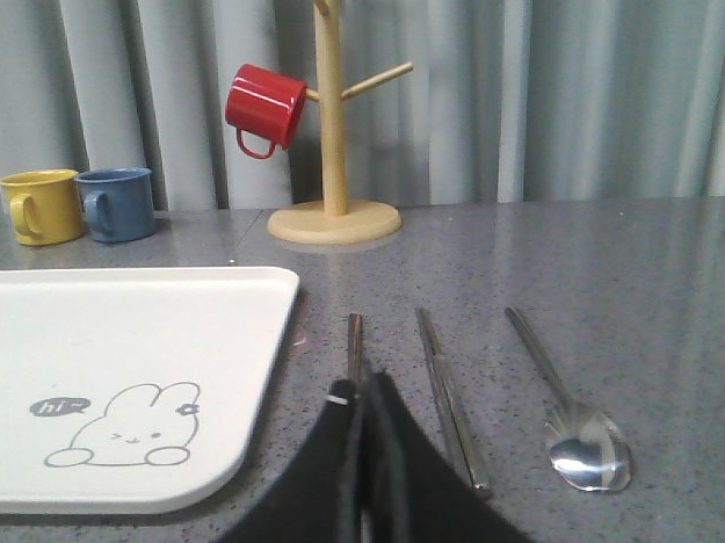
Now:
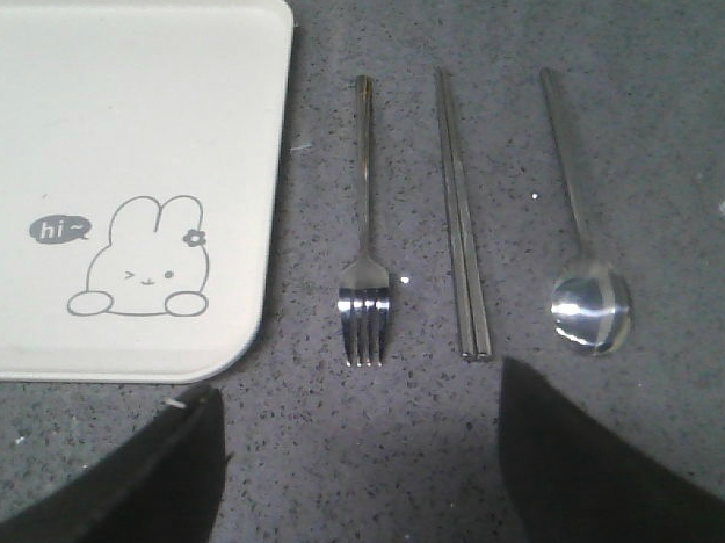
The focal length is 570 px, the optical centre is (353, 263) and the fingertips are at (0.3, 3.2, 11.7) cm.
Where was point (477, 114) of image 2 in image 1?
[454, 332]
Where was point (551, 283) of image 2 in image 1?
[543, 437]
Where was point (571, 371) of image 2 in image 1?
[580, 507]
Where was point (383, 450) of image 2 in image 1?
out of view
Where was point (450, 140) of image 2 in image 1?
[431, 344]
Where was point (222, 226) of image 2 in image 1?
[215, 401]
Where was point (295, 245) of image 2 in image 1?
[285, 414]
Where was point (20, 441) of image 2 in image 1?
out of view
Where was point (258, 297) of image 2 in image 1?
[239, 447]
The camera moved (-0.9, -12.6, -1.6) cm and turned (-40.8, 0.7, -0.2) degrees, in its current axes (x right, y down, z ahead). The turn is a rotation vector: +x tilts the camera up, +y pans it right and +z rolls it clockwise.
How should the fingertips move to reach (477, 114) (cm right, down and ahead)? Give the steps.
In image 1: (454, 332)
Lens distortion: small
With the camera's turn undone = (454, 332) rotated by (40.8, -0.7, 0.2) degrees = (466, -119)
Disparity in y = -119 − 114 = -233 px
Pixels from centre = -119 − 263 = -382 px
Depth = (focal length × move down − pixels from centre × move ahead) / disparity = (570 × (-12.6) − (-382) × (-1.6)) / (-233) = (-7182 − 611.2) / (-233) = -7793.2 / (-233) = 33.4 cm
Right of the camera = (x − centre x) × depth / focal length = (477 − 353) × 33.4 / 570 = 7.3 cm
Down from the camera = (y − centre y) × depth / focal length = (114 − 263) × 33.4 / 570 = -8.7 cm
From the fingertips = (right, down, depth) − fingertips = (7.3, -8.7, 33.4) − (0.3, 3.2, 11.7) = (7.0, -11.9, 21.7) cm
Is that point where the fingertips would close? no
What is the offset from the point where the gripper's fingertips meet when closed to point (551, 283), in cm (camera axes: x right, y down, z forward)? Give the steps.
In image 1: (543, 437)
Lens distortion: small
With the camera's turn undone = (543, 437) rotated by (40.8, -0.7, 0.2) degrees = (544, 12)
Disparity in y = 12 − 283 = -271 px
Pixels from centre = 12 − 263 = -251 px
Depth = (focal length × move down − pixels from centre × move ahead) / disparity = (570 × (-12.6) − (-251) × (-1.6)) / (-271) = (-7182 − 401.6) / (-271) = -7583.6 / (-271) = 28.0 cm
Right of the camera = (x − centre x) × depth / focal length = (551 − 353) × 28.0 / 570 = 9.7 cm
Down from the camera = (y − centre y) × depth / focal length = (283 − 263) × 28.0 / 570 = 1.0 cm
From the fingertips = (right, down, depth) − fingertips = (9.7, 1.0, 28.0) − (0.3, 3.2, 11.7) = (9.4, -2.2, 16.3) cm
Is that point where the fingertips would close? no
